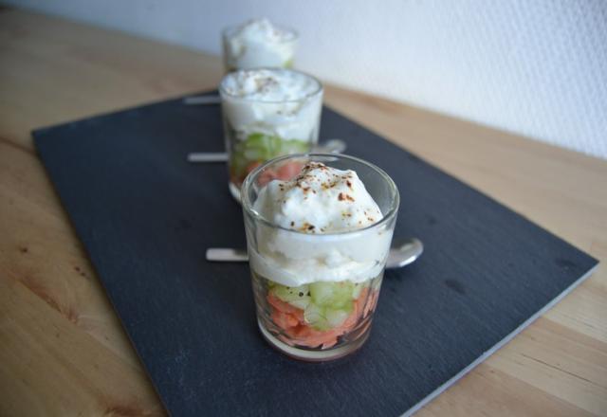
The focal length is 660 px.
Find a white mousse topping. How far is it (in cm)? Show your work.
Pixel: (319, 228)
Endpoints: (258, 228), (391, 232)
Size in the image = √((391 - 258)² + (232 - 228)²) = 133 px
Real size ≈ 5.4 cm
Distance = focal length · real size / size in the image = 660 · 5.4 / 133 = 26.8 cm
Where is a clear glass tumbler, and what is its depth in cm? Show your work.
Pixel: (329, 262)
Endpoints: (308, 360), (327, 155)
Size in the image = √((327 - 308)² + (360 - 155)²) = 206 px
Real size ≈ 8.6 cm
Distance = focal length · real size / size in the image = 660 · 8.6 / 206 = 27.6 cm
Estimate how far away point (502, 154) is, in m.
0.470
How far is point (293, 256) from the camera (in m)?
0.261
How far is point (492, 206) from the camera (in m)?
0.401
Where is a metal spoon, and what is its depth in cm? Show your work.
Pixel: (395, 255)
Endpoints: (207, 255), (423, 249)
Size in the image = √((423 - 207)² + (255 - 249)²) = 216 px
Real size ≈ 11.5 cm
Distance = focal length · real size / size in the image = 660 · 11.5 / 216 = 35.1 cm
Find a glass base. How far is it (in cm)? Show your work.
Pixel: (313, 353)
Endpoints: (264, 337), (357, 350)
Size in the image = √((357 - 264)² + (350 - 337)²) = 94 px
Real size ≈ 4.2 cm
Distance = focal length · real size / size in the image = 660 · 4.2 / 94 = 29.5 cm
